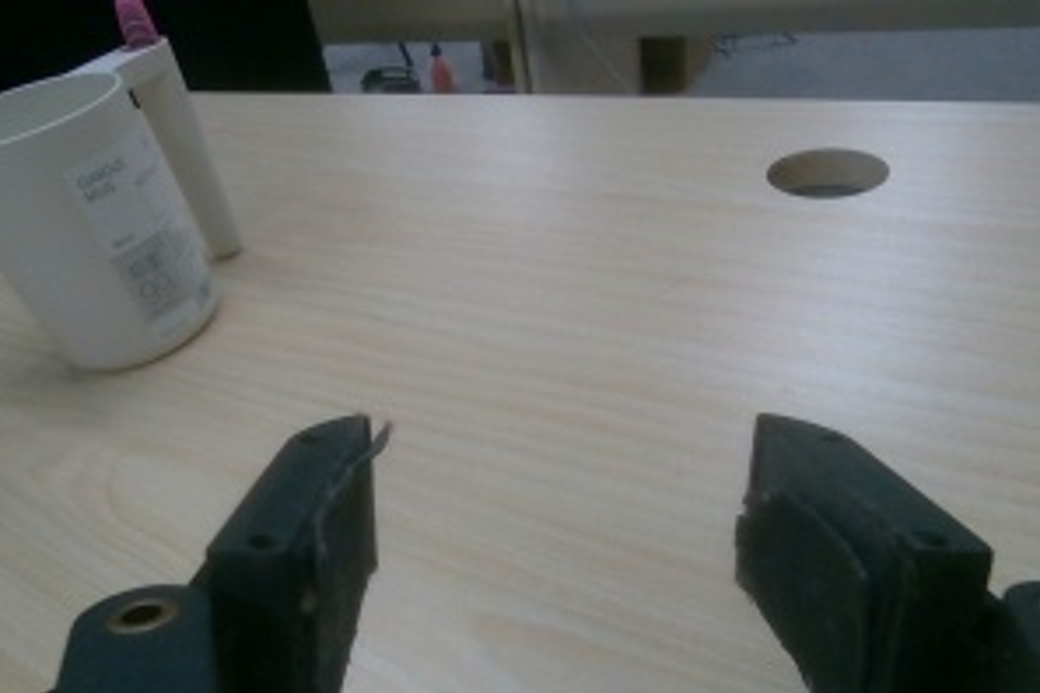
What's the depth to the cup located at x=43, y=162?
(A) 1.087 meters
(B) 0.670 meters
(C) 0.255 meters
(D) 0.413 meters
(C)
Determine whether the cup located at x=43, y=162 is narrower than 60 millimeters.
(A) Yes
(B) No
(B)
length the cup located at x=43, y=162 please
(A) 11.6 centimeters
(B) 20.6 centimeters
(A)
